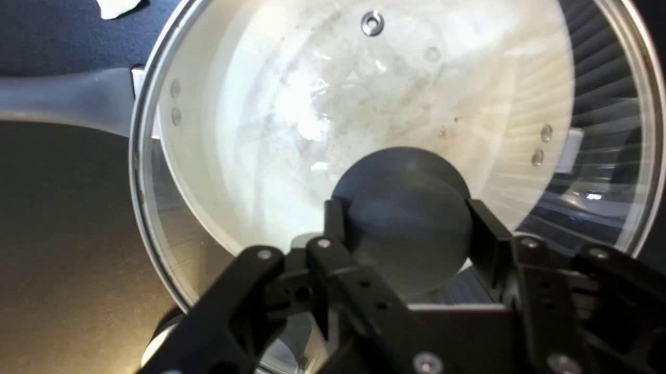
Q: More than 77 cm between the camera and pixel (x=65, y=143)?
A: no
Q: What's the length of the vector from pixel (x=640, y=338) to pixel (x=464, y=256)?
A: 6.1 cm
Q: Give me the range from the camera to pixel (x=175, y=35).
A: 17.9 cm
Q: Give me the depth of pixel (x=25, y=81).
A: 22.9 cm
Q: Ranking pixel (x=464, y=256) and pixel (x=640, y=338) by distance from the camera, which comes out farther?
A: pixel (x=464, y=256)
